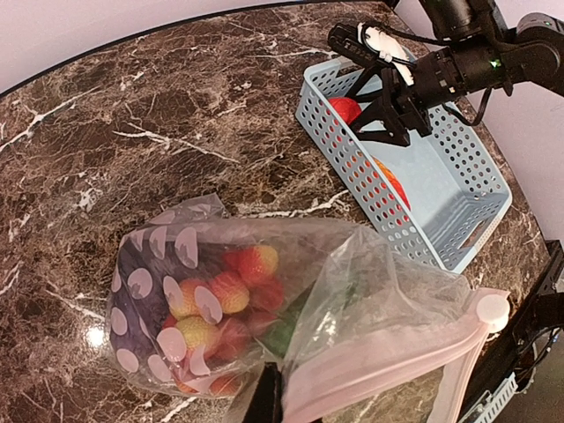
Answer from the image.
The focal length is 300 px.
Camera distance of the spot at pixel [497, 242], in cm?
It's roughly 42.7 cm from the lens.
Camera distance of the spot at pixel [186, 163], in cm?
It's roughly 35.0 cm from the lens.
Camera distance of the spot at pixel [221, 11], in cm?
It's roughly 46.4 cm from the lens.
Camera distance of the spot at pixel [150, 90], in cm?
It's roughly 37.0 cm from the lens.
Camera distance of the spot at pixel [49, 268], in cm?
It's roughly 27.8 cm from the lens.
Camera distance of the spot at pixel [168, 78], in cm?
It's roughly 38.1 cm from the lens.
